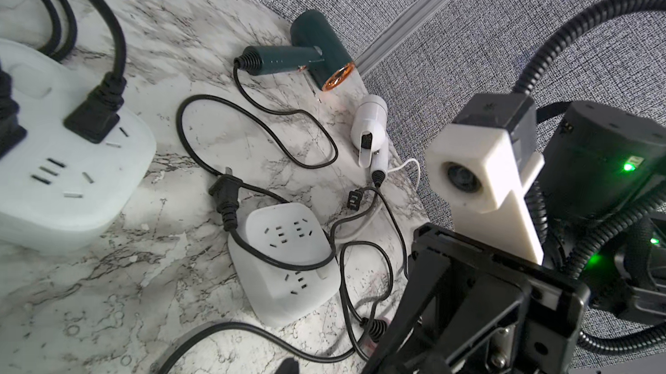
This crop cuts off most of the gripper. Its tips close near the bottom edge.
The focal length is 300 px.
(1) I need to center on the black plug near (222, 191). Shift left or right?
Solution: Left
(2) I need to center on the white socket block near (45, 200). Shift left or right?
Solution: Left
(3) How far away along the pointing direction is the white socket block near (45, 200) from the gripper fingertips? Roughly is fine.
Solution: 7 cm
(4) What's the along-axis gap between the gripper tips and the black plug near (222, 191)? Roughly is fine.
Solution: 16 cm
